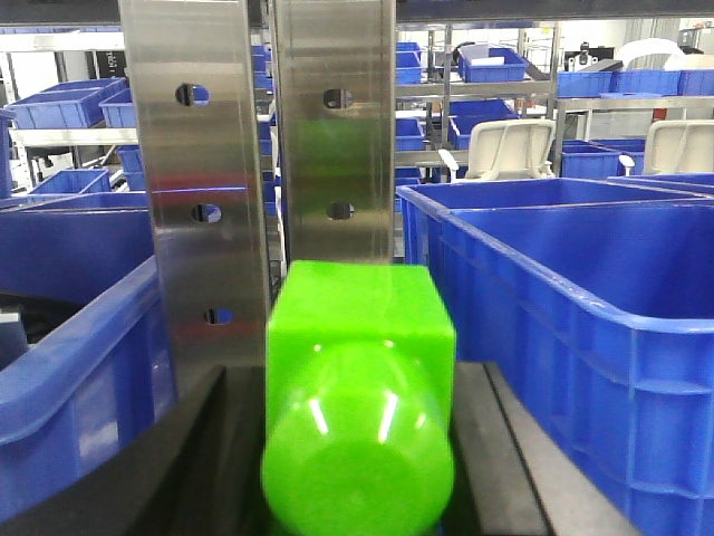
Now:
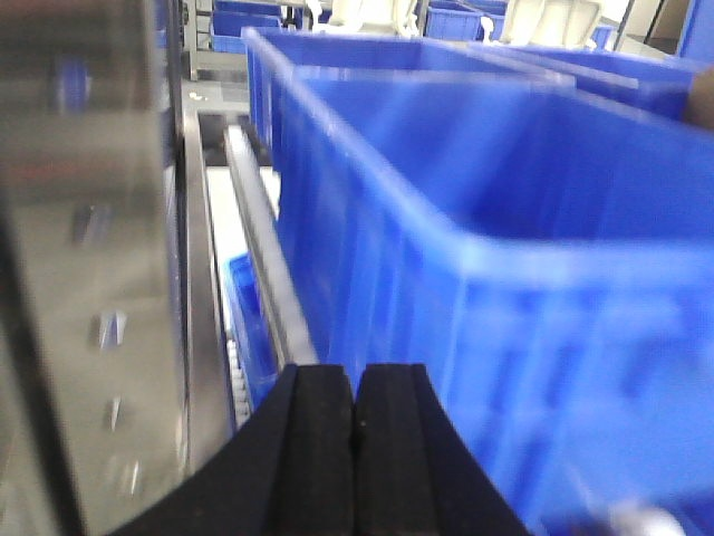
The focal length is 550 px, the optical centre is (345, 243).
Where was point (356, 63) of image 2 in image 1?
[501, 203]
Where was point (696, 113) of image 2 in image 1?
out of view
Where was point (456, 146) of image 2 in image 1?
[612, 267]
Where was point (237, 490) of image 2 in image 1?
on the gripper
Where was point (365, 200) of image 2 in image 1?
[535, 301]
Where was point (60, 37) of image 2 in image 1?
[336, 187]
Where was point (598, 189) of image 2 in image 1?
out of view
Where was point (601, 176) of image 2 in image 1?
out of view
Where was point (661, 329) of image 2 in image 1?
out of view
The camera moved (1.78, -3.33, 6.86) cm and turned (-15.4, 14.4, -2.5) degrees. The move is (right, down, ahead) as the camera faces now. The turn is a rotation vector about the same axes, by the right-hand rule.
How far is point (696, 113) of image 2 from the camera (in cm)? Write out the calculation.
In image 1: out of view, so can't triangulate
Depth by eye ≈ 67.3 cm
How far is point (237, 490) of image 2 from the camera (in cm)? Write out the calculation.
In image 1: it moves with the camera, so can't triangulate
Depth by eye ≈ 7.4 cm
